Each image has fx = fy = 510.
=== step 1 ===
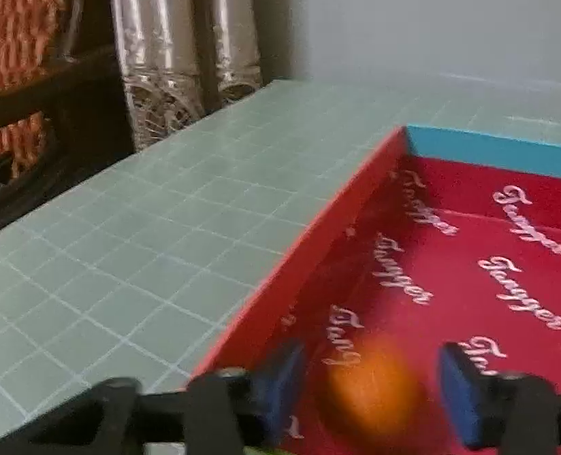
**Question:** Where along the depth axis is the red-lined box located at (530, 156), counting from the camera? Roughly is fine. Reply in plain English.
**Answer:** In this image, the depth of the red-lined box located at (530, 156) is roughly 0.27 m.

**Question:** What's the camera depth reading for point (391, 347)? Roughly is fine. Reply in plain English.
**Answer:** The picture puts point (391, 347) at a depth of 0.22 m.

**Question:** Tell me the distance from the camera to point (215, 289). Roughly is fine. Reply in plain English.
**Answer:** The z-distance from the camera to point (215, 289) is 0.28 m.

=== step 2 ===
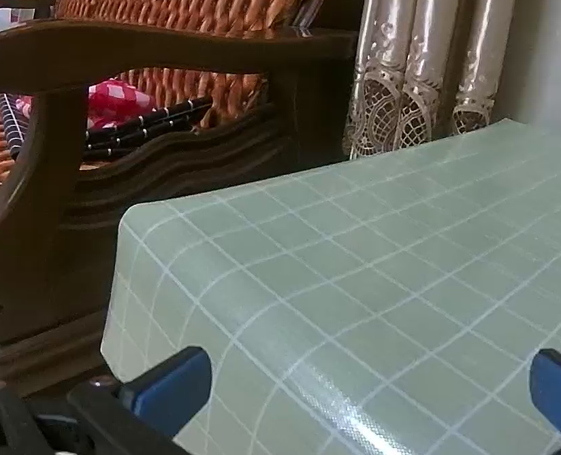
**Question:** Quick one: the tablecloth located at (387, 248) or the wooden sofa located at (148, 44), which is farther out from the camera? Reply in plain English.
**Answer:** Of the two, the wooden sofa located at (148, 44) and the tablecloth located at (387, 248), the farther is the wooden sofa.

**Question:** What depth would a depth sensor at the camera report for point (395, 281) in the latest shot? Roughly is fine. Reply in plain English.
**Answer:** The estimated depth of point (395, 281) in the latest shot from the camera is 0.29 m.

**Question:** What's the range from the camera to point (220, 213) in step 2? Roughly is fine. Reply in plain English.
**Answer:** Seen from the camera, point (220, 213) in step 2 lies at a depth of 0.35 m.

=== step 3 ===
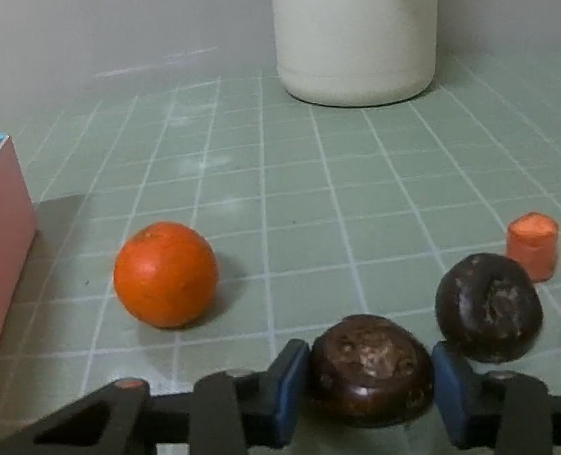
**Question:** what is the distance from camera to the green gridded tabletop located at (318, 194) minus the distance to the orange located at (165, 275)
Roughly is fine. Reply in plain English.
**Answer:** Relative to the orange located at (165, 275), the green gridded tabletop located at (318, 194) is further back by 0.09 m.

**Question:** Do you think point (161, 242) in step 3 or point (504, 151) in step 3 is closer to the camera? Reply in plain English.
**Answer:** From the camera's viewpoint, the closer of point (161, 242) in step 3 and point (504, 151) in step 3 is point (161, 242) in step 3.

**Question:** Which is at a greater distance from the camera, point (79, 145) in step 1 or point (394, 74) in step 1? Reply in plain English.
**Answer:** Seen from the camera, of point (79, 145) in step 1 and point (394, 74) in step 1 the further one is point (79, 145) in step 1.

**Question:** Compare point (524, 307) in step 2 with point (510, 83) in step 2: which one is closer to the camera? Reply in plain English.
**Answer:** Of point (524, 307) in step 2 and point (510, 83) in step 2, the lower depth value goes to point (524, 307) in step 2.

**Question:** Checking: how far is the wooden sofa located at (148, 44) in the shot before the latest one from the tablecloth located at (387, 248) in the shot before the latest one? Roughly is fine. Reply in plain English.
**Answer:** Going straight from the wooden sofa located at (148, 44) in the shot before the latest one to the tablecloth located at (387, 248) in the shot before the latest one covers 0.37 m.

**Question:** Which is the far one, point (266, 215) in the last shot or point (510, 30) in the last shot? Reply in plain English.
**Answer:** Of point (266, 215) in the last shot and point (510, 30) in the last shot, the one sitting further away is point (510, 30) in the last shot.

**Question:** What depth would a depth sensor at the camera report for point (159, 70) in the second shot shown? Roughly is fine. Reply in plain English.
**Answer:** The estimated depth of point (159, 70) in the second shot shown from the camera is 0.99 m.

